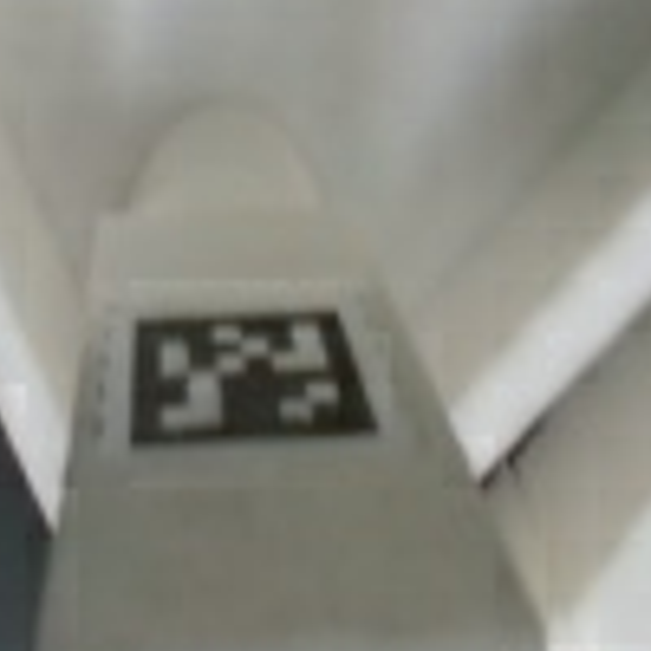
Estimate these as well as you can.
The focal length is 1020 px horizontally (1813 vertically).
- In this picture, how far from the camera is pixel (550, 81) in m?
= 0.155
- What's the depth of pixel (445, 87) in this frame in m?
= 0.154
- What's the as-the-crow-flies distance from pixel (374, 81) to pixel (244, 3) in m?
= 0.020
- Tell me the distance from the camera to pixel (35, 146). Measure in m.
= 0.150
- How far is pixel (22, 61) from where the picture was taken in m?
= 0.148
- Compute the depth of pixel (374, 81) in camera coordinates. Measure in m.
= 0.153
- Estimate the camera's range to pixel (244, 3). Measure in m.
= 0.149
